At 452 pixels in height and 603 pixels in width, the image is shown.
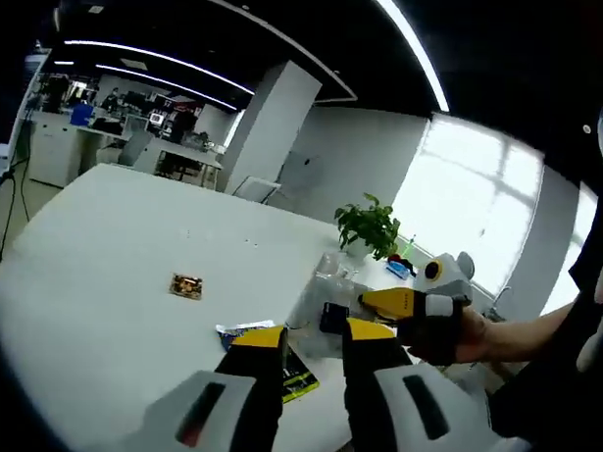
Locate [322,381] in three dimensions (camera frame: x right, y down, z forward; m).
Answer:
(0.034, 0.259, 0.271)

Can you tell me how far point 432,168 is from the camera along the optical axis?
218.5 cm

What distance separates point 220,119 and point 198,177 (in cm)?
288.5

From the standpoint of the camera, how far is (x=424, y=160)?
2.277 m

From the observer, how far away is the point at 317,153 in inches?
136.93

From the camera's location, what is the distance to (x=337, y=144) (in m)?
3.219

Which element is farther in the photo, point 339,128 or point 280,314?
point 339,128

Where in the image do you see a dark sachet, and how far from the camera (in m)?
(297, 377), 0.260 m

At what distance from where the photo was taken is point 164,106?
334.2cm

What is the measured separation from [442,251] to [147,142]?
328.5 cm

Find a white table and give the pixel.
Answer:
[103,256]

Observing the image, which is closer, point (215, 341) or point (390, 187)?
point (215, 341)

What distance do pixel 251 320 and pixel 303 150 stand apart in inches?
146.33

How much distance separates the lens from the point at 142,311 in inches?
9.13

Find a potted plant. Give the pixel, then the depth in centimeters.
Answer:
(368, 226), 98.6 centimeters

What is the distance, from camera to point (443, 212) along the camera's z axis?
80.46 inches

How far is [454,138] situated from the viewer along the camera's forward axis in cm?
197.0

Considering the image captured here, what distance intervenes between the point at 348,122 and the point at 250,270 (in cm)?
338.6

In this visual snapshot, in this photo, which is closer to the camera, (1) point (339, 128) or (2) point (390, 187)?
(2) point (390, 187)

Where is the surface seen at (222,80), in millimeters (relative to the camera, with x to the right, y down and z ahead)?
(-1989, -3622, 3954)
